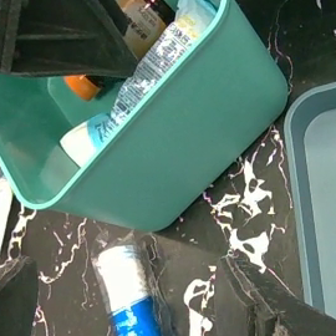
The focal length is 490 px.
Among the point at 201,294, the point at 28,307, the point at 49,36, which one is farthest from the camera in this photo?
the point at 201,294

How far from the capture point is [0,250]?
17.32 inches

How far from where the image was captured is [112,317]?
0.331 meters

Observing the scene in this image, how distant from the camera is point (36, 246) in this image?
0.420m

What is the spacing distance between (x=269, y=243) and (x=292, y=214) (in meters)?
0.023

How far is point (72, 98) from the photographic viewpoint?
42.2 centimetres

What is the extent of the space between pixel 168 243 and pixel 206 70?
0.148 metres

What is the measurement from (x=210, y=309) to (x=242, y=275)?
21.7 centimetres

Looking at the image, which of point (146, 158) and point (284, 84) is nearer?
point (146, 158)

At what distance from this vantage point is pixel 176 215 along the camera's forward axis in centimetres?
34.9

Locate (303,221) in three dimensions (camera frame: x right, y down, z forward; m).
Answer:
(0.080, 0.032, 0.292)

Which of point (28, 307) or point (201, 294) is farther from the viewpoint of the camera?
point (201, 294)

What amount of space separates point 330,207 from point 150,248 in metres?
0.133

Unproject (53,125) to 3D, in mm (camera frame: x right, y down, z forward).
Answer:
(-92, -34, 392)

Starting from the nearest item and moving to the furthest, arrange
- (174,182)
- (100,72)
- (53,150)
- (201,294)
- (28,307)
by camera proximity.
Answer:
(28,307), (100,72), (174,182), (201,294), (53,150)

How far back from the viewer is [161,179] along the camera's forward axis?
0.986 feet

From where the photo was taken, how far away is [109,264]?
1.134 feet

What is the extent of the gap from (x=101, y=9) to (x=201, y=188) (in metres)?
0.137

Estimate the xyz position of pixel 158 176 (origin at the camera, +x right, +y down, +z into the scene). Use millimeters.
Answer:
(-6, 5, 295)

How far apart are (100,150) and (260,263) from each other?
0.453 feet

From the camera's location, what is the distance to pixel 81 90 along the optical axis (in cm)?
40.0

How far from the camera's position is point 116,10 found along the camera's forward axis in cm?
32.0

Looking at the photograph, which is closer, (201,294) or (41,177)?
(41,177)
